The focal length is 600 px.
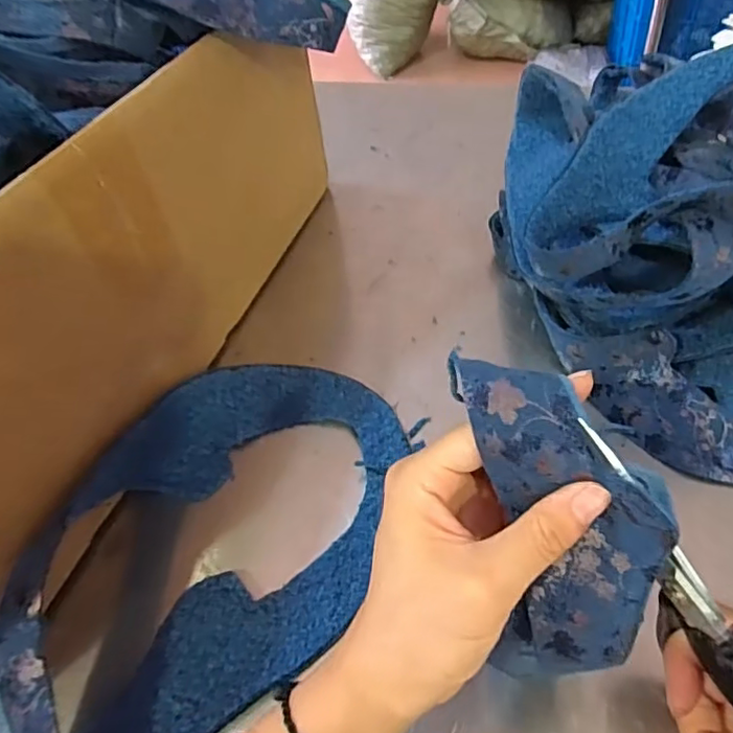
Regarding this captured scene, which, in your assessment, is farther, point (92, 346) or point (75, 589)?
point (75, 589)

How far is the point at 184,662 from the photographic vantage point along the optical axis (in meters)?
0.337

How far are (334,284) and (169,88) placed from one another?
0.694ft

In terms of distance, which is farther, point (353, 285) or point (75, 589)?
point (353, 285)

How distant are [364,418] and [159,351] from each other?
0.138m

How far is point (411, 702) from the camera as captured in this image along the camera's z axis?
0.723 feet

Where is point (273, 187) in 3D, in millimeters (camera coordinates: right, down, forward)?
(-76, -151, 502)

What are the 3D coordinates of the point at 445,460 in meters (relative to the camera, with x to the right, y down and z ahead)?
(0.031, 0.035, 0.232)

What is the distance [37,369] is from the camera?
31.8cm

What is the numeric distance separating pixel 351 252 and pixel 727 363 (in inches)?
12.74

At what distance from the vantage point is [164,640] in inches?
13.70

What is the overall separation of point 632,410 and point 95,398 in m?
0.327

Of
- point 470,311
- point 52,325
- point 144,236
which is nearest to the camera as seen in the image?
point 52,325

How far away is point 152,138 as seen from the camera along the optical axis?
1.139 ft

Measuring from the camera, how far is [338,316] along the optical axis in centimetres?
50.0

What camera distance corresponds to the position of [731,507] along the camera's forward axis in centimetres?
35.4

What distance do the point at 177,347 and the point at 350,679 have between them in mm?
259

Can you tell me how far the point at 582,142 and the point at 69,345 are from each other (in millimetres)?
336

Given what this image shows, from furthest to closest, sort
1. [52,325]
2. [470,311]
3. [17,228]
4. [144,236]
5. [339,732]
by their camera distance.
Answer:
[470,311]
[144,236]
[52,325]
[17,228]
[339,732]

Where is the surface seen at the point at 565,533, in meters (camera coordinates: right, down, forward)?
(0.071, 0.059, 0.213)

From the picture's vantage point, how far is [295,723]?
0.762ft

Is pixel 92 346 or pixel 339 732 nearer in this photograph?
pixel 339 732

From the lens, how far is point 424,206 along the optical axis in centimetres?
58.3
